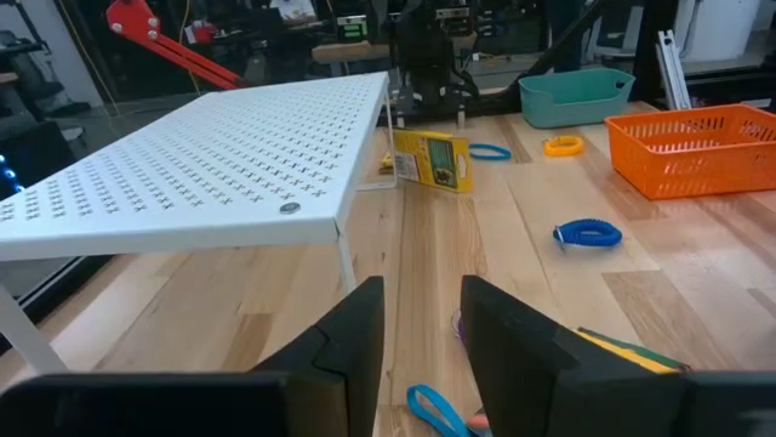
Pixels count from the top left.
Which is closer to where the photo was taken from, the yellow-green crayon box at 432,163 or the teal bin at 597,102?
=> the yellow-green crayon box
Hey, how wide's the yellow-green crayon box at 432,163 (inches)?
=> 2.6 in
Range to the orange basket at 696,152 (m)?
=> 0.354 m
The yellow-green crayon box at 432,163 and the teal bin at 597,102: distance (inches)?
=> 11.4 in
